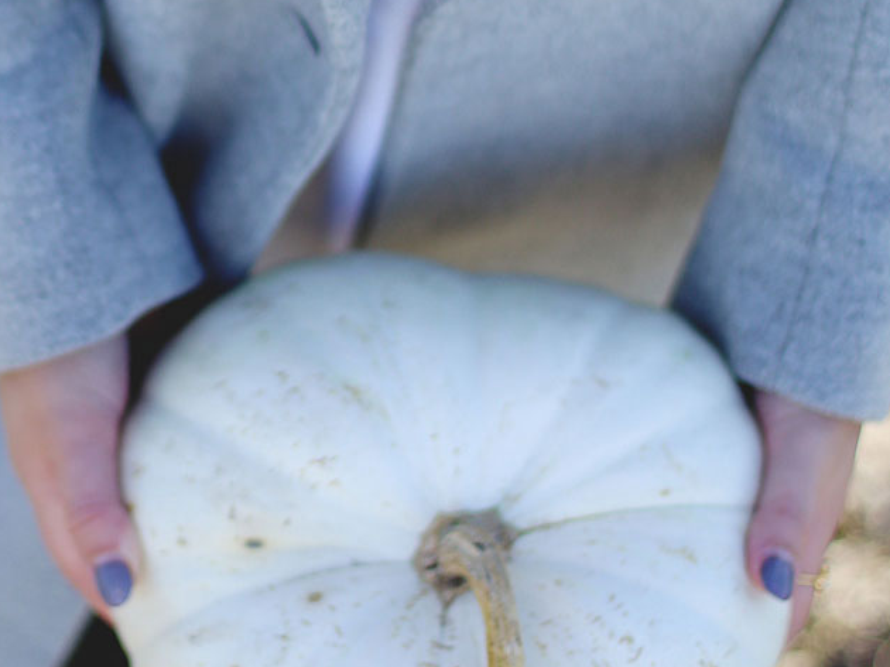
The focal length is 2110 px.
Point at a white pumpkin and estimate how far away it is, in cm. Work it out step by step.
Location: (441, 554)
Edges: (120, 478), (780, 630)
Size in the image = sqrt((780 - 120)**2 + (630 - 478)**2) = 677 px
Physical size ~ 24.9 cm
Depth = focal length * physical size / size in the image = 2110 * 24.9 / 677 = 77.6 cm
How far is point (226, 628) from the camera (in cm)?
77.0
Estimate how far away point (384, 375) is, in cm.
78.4
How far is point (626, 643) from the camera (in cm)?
75.9
